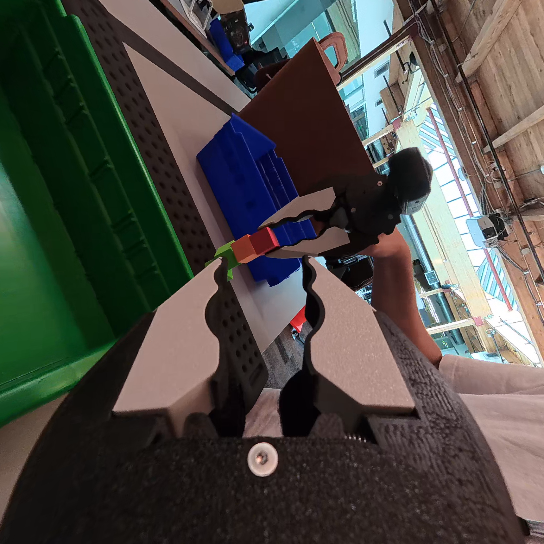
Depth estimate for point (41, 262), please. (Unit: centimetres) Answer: Close to 20.2 centimetres.
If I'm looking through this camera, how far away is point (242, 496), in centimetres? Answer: Depth: 4.3 centimetres.
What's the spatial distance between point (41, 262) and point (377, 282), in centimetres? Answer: The distance is about 39.9 centimetres.
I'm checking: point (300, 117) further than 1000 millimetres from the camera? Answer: no
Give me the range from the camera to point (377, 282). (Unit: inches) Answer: About 15.6 inches from the camera.
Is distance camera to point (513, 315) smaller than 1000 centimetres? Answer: yes
